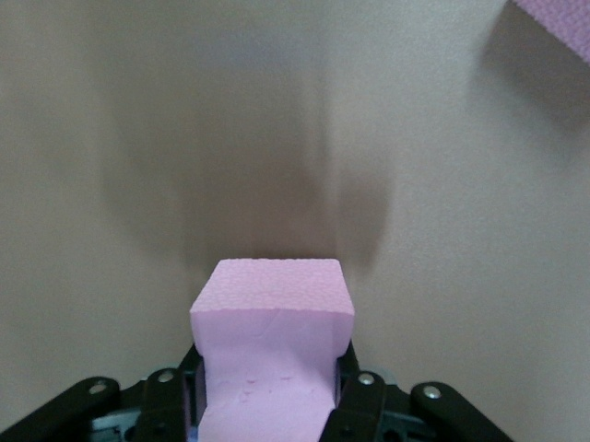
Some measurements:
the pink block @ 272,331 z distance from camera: 0.12 m
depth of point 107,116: 0.18 m
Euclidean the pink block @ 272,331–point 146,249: 0.11 m
